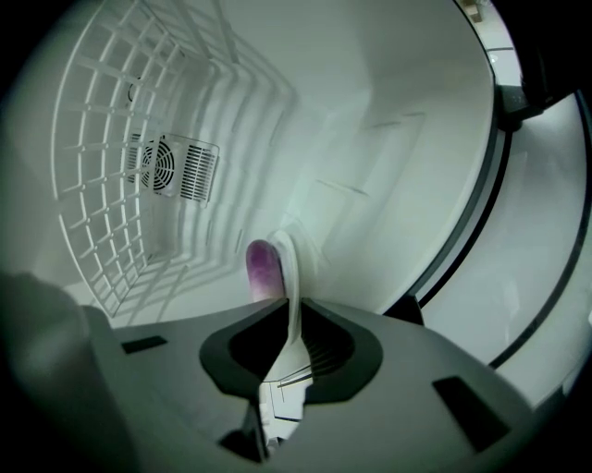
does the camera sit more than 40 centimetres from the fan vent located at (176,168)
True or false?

false

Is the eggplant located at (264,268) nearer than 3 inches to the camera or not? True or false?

false

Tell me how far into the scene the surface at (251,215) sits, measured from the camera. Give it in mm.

240 millimetres

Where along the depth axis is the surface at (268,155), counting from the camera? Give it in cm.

19.8 centimetres

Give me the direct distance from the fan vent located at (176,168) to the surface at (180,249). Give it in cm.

16.2 centimetres

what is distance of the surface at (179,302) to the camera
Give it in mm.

175 millimetres

